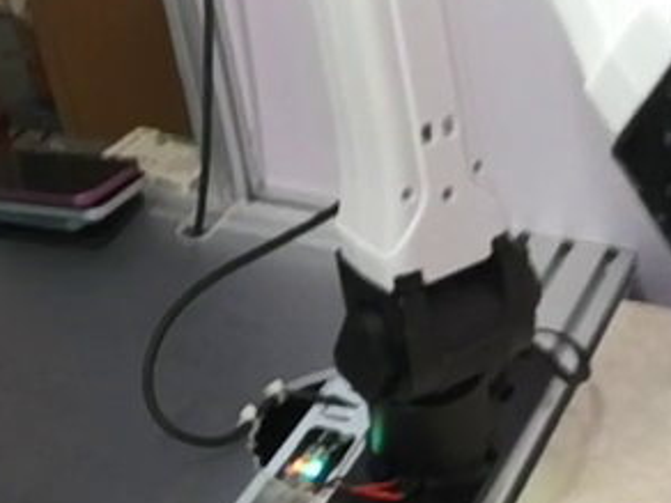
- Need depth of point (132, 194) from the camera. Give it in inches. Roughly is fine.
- 33 in
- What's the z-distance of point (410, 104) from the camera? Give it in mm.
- 463 mm
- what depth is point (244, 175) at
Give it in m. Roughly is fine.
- 0.86 m
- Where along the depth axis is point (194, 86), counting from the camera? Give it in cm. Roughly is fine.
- 81 cm
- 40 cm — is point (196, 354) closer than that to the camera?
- no
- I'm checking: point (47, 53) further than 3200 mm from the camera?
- no
